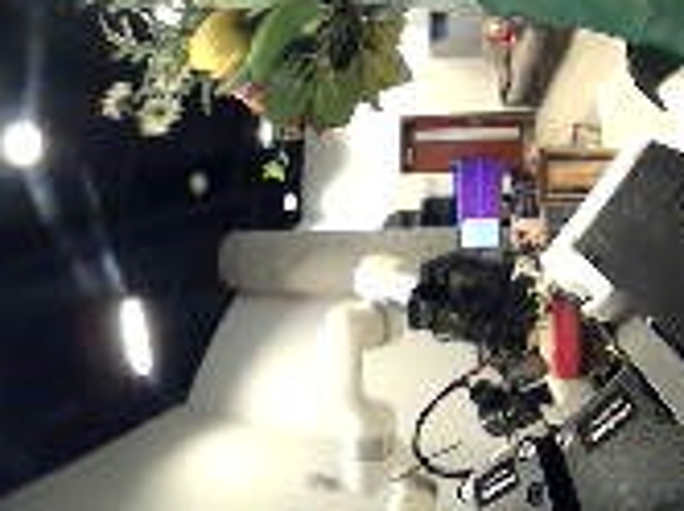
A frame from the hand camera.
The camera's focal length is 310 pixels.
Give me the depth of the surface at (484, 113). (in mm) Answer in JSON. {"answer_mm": 3769}
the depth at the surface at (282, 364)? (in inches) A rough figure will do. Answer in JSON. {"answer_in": 104}
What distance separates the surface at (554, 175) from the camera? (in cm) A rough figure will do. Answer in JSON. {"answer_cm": 41}
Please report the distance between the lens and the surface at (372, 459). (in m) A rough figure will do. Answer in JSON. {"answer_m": 0.44}
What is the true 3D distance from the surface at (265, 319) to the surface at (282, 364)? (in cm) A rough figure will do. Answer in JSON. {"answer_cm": 63}
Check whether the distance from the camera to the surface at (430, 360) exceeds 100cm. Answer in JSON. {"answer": true}
